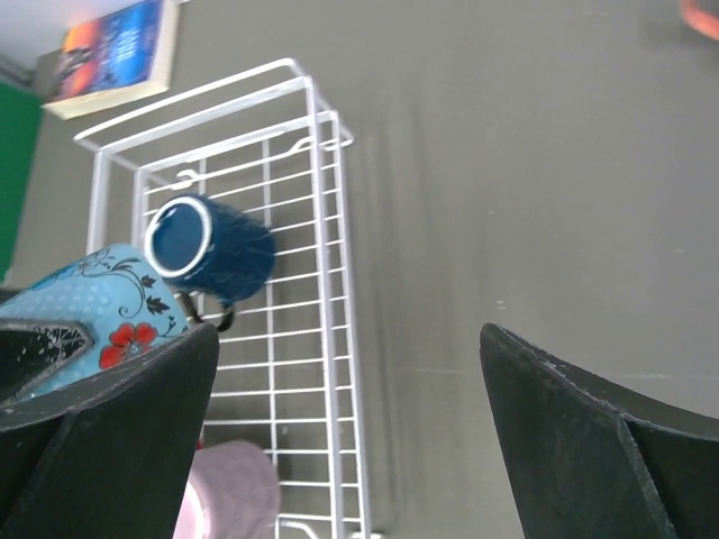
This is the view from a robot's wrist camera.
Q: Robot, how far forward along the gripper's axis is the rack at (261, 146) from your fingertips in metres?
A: 0.368 metres along the approach axis.
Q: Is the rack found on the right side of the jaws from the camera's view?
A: no
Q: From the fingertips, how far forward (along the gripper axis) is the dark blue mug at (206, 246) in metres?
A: Something like 0.168 metres.
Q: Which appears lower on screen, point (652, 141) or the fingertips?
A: In the image, the fingertips appear lower than point (652, 141).
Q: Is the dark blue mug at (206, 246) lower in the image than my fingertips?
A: No.
